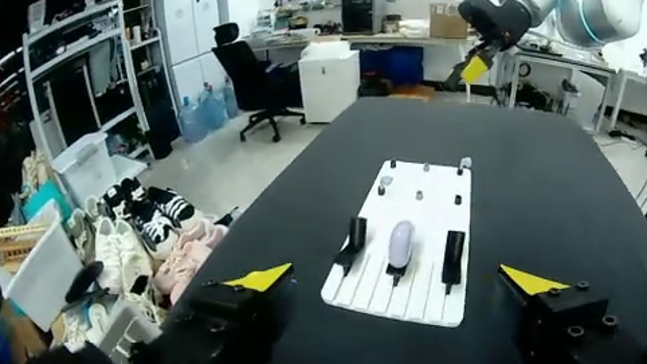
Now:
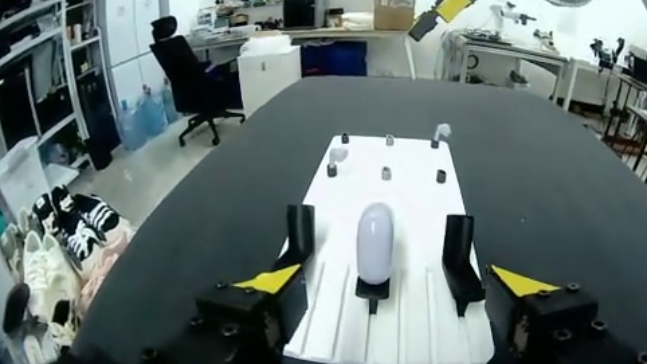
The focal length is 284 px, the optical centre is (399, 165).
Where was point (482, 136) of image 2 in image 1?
[502, 164]
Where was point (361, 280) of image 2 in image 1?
[390, 265]
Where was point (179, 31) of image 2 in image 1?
[241, 37]
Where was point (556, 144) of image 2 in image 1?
[566, 173]
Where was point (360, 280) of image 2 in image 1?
[389, 264]
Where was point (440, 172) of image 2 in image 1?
[458, 197]
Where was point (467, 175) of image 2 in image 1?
[483, 198]
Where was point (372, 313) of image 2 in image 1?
[395, 285]
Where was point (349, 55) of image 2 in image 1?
[407, 59]
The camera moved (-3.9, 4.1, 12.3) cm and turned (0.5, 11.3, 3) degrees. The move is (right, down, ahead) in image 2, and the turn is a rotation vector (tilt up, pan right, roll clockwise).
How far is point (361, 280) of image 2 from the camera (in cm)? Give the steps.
Match in image 1: (390, 265)
Lens distortion: too large to triangulate
Depth ≈ 16.7 cm
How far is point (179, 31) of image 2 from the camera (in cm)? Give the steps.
Match in image 1: (241, 37)
Lens distortion: too large to triangulate
Depth ≈ 230.0 cm
